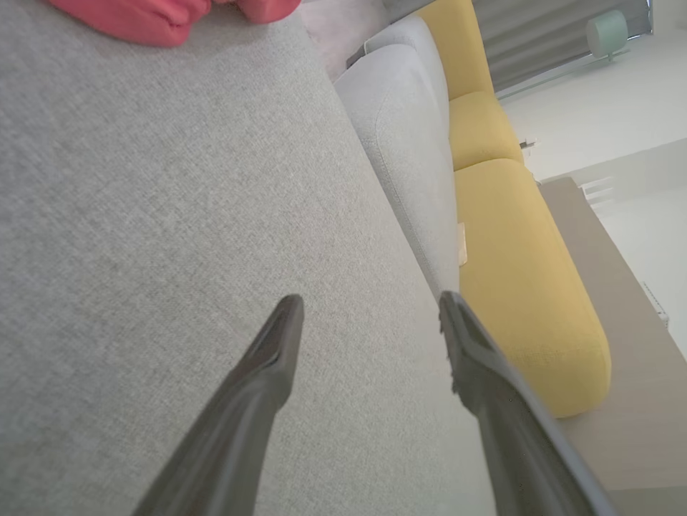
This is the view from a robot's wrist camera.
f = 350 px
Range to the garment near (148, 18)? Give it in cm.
I'd say 15 centimeters.
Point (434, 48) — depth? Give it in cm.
It's 225 centimeters away.
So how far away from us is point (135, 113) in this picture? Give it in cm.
Point (135, 113) sits about 15 centimeters away.
